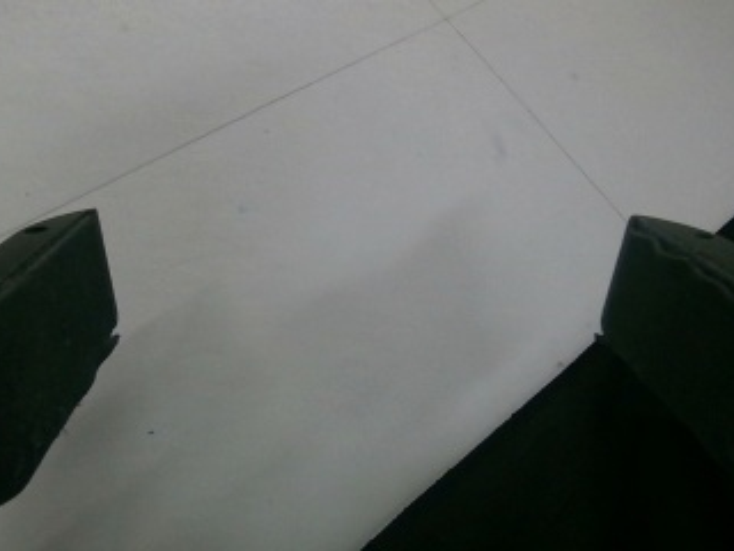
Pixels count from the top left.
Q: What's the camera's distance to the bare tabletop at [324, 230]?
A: 0.139 m
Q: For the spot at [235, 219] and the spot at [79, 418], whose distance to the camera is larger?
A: The spot at [235, 219]
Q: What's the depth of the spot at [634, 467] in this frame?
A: 0.130 m
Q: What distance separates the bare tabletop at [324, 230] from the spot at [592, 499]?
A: 0.096 m
